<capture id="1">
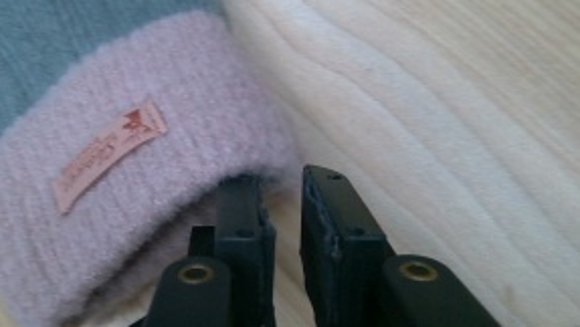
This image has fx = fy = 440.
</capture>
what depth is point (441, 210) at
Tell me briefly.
Around 13.3 centimetres.
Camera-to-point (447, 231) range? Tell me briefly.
Its depth is about 13.2 centimetres.
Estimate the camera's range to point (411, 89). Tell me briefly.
14.1 centimetres.
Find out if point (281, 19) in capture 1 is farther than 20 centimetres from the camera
No
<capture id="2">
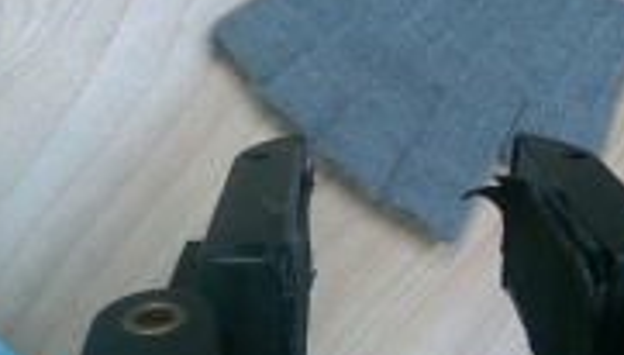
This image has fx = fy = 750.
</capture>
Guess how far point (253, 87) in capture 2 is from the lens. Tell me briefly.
The camera is 22.3 centimetres from point (253, 87) in capture 2.
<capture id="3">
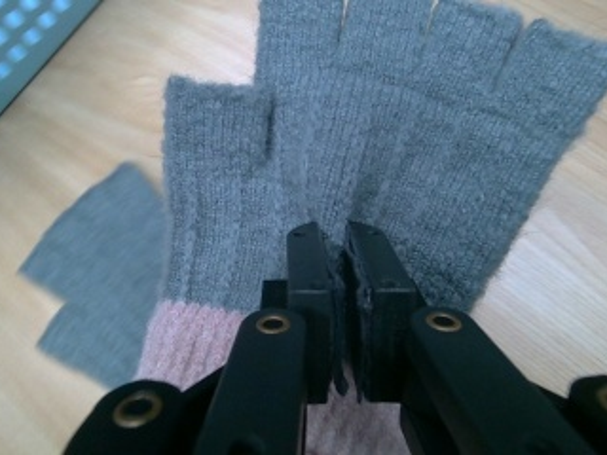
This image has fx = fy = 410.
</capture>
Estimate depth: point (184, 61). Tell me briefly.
Looks like 28.1 centimetres.
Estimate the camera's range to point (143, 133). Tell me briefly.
It's about 26.8 centimetres away.
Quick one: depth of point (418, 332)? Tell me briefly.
6.6 centimetres.
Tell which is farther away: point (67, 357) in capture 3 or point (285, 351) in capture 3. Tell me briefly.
point (67, 357) in capture 3
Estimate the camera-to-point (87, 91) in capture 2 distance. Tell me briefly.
21.6 centimetres or so.
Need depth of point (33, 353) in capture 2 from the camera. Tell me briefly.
Point (33, 353) in capture 2 sits about 19.1 centimetres away.
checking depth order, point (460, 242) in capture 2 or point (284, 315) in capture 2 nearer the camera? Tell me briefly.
The closer one is point (284, 315) in capture 2.
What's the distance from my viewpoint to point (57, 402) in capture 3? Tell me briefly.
About 22.9 centimetres from the camera.
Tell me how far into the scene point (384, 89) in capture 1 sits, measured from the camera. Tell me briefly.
14.1 centimetres.
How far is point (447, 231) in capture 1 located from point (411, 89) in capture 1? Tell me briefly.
About 4.4 centimetres, straight-line.
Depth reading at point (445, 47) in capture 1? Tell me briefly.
Estimated at 14.4 centimetres.
